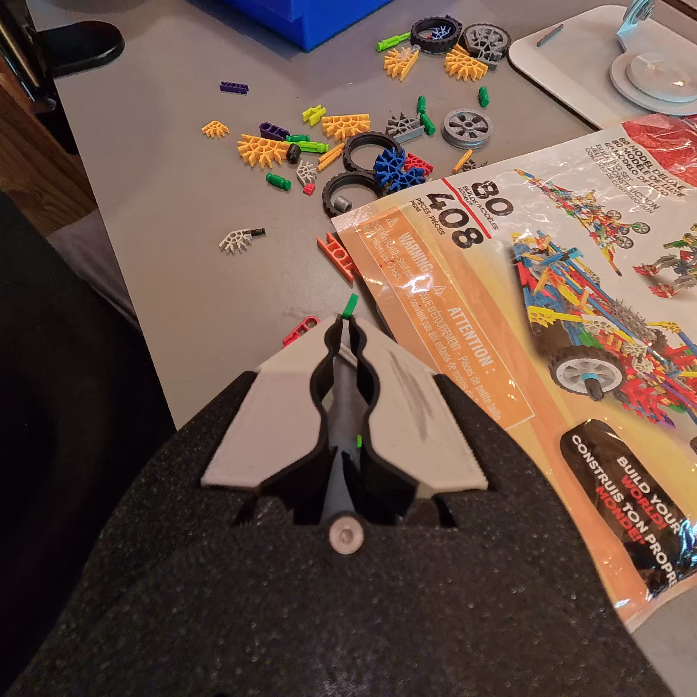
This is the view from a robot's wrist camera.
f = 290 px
- The surface at <69, 379> and the surface at <156, 488>: which one is nearer to the camera?
- the surface at <156, 488>
- distance from the surface at <620, 425> to the surface at <50, 464>?
- approximately 28.4 cm
- What depth does the camera see the surface at <620, 425> at?
- approximately 14.6 cm
- checking depth order, the surface at <122, 399> or the surface at <50, 464> nearer the camera?
- the surface at <50, 464>
